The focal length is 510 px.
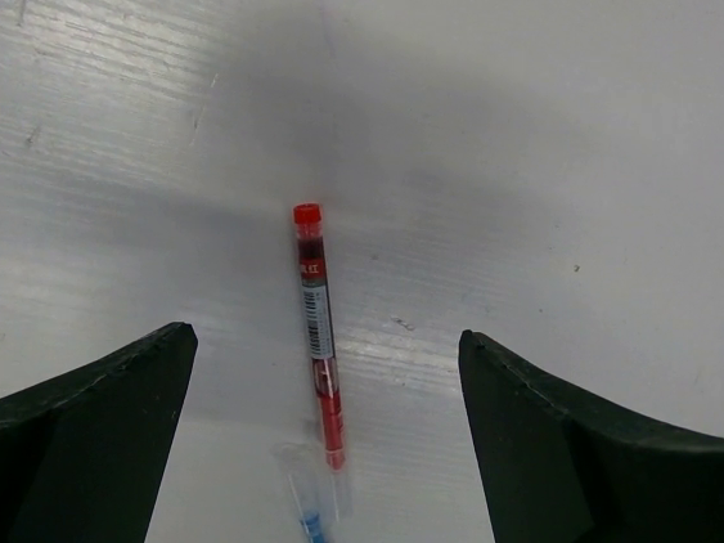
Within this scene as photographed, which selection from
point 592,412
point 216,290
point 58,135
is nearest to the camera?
point 592,412

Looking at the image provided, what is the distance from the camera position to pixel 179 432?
0.20 metres

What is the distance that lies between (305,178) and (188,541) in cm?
16.5

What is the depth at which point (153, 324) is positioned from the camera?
0.18m

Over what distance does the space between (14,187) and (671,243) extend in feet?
0.82

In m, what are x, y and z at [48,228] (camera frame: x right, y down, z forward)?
(-0.102, -0.014, 0.159)

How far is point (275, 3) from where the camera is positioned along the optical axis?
15.4 centimetres

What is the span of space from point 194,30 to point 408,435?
17.5cm

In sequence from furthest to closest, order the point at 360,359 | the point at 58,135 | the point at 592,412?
the point at 360,359, the point at 58,135, the point at 592,412

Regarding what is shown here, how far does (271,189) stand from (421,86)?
6.1cm

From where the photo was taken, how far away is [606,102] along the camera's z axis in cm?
18.9

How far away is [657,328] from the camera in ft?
0.76

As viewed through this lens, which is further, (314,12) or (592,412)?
(314,12)

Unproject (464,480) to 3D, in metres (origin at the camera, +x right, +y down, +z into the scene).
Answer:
(0.048, 0.099, 0.237)

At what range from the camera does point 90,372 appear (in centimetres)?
10.1

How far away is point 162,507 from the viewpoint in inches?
8.06

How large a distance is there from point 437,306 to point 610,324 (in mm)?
83

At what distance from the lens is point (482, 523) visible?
250 millimetres

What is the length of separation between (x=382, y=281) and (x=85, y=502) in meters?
0.12

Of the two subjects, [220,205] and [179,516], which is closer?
[220,205]

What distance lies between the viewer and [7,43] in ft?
0.46

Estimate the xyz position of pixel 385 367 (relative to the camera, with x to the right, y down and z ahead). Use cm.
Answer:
(0.9, 3.9, 20.6)
